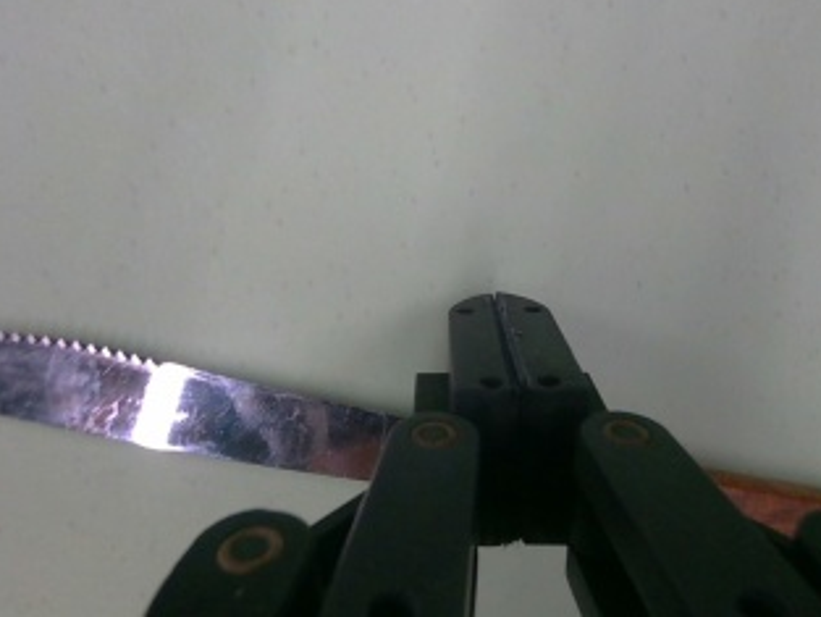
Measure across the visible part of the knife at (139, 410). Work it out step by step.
Actual size ≈ 1.6 cm
Opposite edges: (133, 441), (150, 362)
Size in the image = √((150 − 133)² + (441 − 362)²) = 81 px
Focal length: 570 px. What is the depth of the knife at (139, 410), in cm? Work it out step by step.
Distance = focal length × actual size ÷ size in the image = 570 × 1.6 ÷ 81 = 11.3 cm
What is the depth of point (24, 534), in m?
0.110
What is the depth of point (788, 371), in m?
0.145
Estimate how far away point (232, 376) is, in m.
0.112
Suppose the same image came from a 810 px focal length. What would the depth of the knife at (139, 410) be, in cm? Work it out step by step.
Distance = focal length × actual size ÷ size in the image = 810 × 1.6 ÷ 81 = 16.0 cm
